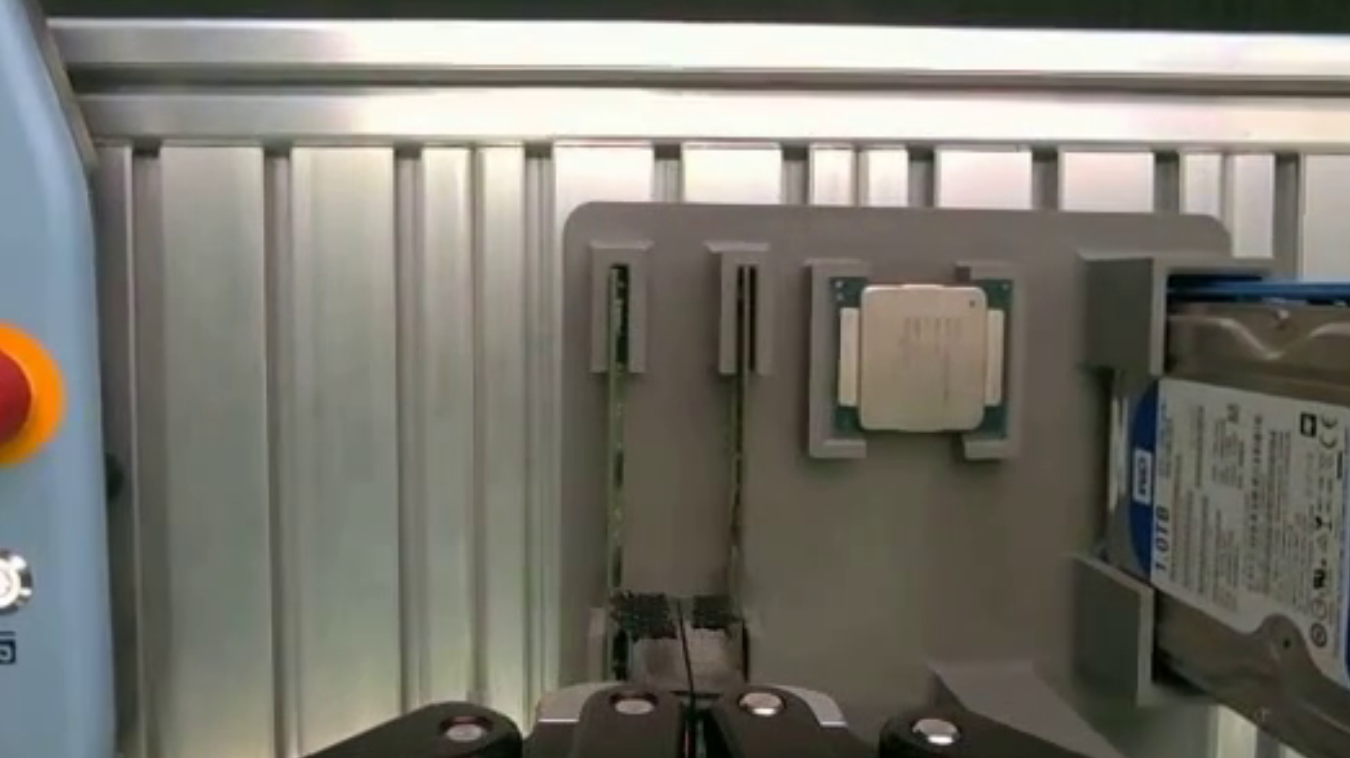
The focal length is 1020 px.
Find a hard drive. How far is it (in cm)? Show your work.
Position in the image: (1294, 505)
Opposite edges: (1289, 306), (1289, 743)
Apparent span = 743 - 306 = 437 px
Physical span ≈ 10.0 cm
Distance = focal length * physical span / apparent span = 1020 * 10.0 / 437 = 23.3 cm
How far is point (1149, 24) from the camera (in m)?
1.176
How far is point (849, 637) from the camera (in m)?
0.315
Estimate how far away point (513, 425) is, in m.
0.320
